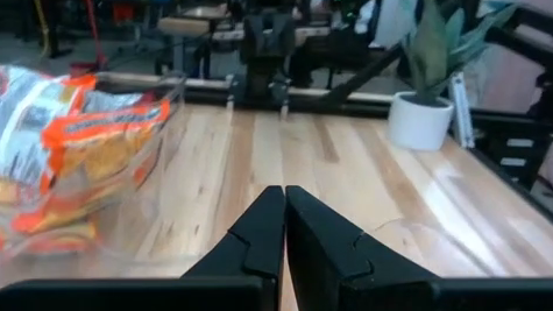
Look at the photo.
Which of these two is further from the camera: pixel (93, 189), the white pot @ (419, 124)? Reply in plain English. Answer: Checking pixel (93, 189) against the white pot @ (419, 124), the farther from the camera turns out to be the white pot @ (419, 124).
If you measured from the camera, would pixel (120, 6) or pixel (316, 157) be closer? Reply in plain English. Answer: In the depth comparison of pixel (120, 6) and pixel (316, 157), the closer one is pixel (316, 157).
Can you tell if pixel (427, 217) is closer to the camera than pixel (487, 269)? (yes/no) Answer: No.
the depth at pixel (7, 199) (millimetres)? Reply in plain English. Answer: The camera is separated from pixel (7, 199) by 321 millimetres.
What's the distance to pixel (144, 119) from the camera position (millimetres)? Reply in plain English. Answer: The image puts pixel (144, 119) at a depth of 341 millimetres.
